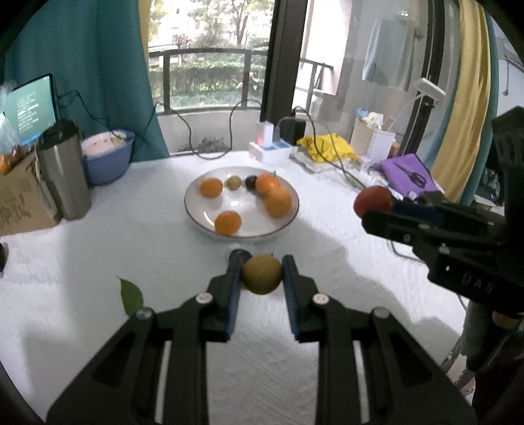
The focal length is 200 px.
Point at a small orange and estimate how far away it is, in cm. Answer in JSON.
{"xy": [228, 222], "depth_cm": 25.6}
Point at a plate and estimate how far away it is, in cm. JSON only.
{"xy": [257, 225], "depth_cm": 29.3}
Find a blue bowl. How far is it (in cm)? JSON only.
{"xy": [104, 167], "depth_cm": 29.1}
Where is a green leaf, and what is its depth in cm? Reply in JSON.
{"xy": [131, 296], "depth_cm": 18.1}
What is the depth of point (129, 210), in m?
0.286
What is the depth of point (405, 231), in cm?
10.1
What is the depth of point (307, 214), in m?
0.330
